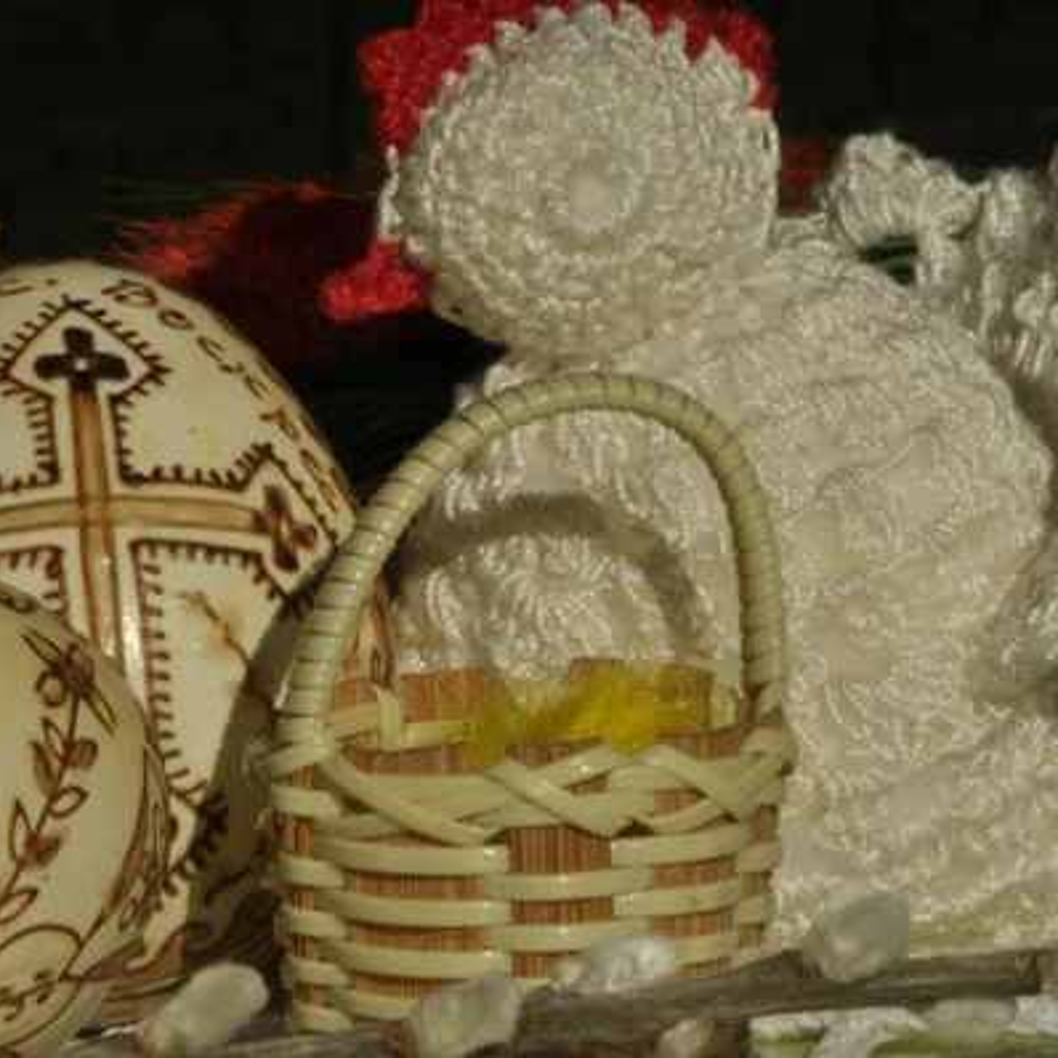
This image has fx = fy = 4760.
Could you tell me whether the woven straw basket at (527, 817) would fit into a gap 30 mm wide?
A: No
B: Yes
A

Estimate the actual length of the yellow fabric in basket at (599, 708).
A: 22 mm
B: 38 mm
A

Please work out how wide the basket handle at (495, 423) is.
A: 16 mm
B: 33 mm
B

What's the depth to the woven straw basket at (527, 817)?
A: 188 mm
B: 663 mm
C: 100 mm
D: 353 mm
D

